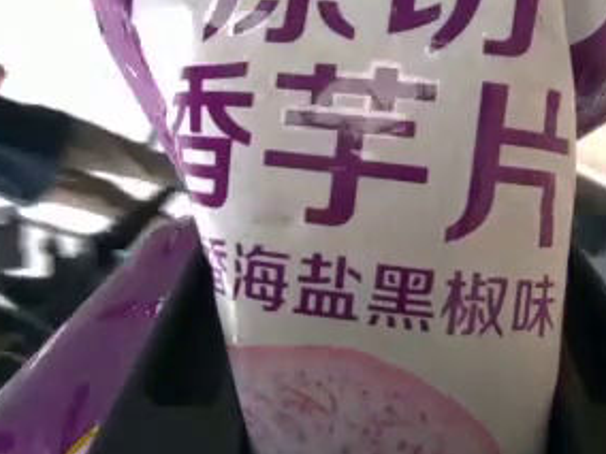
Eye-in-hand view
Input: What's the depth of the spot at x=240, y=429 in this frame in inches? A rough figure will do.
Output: The spot at x=240, y=429 sits about 3 inches away.
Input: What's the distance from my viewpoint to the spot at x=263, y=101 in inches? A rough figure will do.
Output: Approximately 3 inches.
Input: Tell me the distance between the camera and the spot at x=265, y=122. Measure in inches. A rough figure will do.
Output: The depth is 3 inches.
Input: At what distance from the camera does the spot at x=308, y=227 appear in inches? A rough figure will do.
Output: Estimated at 3 inches.
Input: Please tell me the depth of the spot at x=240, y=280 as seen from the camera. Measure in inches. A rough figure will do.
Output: The spot at x=240, y=280 sits about 3 inches away.
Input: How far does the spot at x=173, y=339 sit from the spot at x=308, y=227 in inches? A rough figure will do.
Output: About 1 inch apart.
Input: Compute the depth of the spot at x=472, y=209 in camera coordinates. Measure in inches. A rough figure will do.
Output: Close to 3 inches.
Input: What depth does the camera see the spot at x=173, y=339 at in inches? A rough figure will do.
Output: It's 3 inches away.
